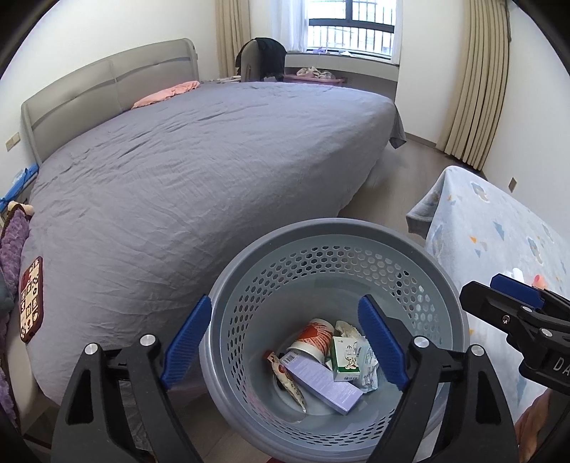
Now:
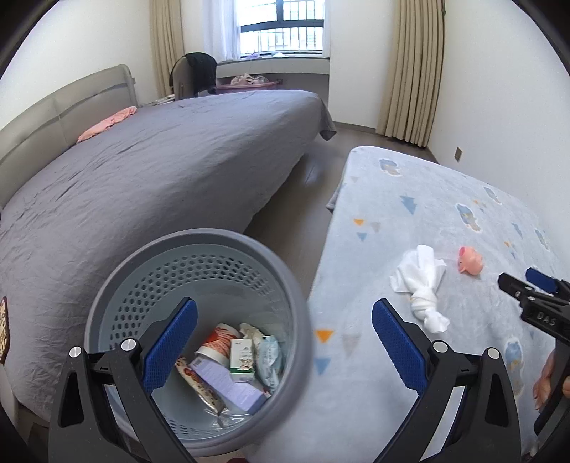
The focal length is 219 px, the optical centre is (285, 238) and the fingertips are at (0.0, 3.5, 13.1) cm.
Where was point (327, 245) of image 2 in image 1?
[457, 256]
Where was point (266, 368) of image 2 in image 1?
[368, 367]
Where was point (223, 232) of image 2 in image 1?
[370, 224]
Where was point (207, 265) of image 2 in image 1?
[343, 258]
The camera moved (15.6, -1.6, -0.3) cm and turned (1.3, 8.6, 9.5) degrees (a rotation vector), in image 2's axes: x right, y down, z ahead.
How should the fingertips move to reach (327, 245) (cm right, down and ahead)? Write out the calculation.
Same point in image 1: (457, 256)
Lens distortion: too large to triangulate
Depth by eye ≈ 27.7 cm
Right of the camera = (x - centre x) × depth / focal length = (327 - 285) × 27.7 / 219 = 5.3 cm
Down from the camera = (y - centre y) × depth / focal length = (245 - 238) × 27.7 / 219 = 0.9 cm
From the fingertips = (right, down, depth) - fingertips = (5.3, 0.9, 27.7) - (0.0, 3.5, 13.1) = (5.3, -2.6, 14.6) cm
Between the fingers? no
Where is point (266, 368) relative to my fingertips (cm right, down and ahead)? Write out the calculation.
Same point in image 1: (368, 367)
Lens distortion: too large to triangulate
Depth by eye ≈ 31.2 cm
Right of the camera ≈ -3.1 cm
Down from the camera ≈ 21.1 cm
From the fingertips = (right, down, depth) - fingertips = (-3.1, 21.1, 31.2) - (0.0, 3.5, 13.1) = (-3.1, 17.6, 18.1) cm
Between the fingers? no
